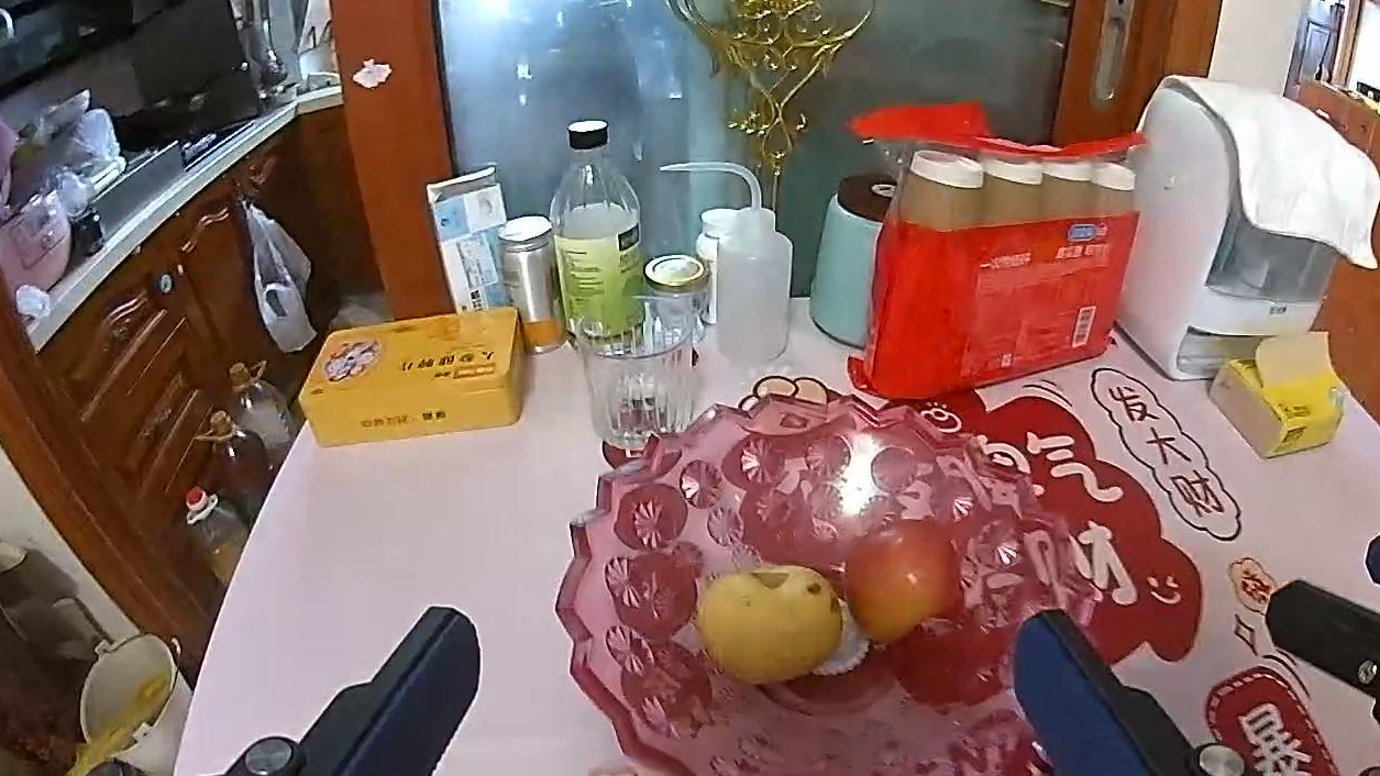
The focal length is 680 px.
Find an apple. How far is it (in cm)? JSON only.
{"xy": [904, 578], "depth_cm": 34.0}
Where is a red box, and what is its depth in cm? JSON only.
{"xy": [995, 300], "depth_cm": 49.9}
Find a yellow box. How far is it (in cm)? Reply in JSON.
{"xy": [452, 370], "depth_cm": 48.3}
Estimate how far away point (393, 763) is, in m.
0.076
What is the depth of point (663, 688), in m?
0.313
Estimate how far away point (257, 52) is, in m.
1.460
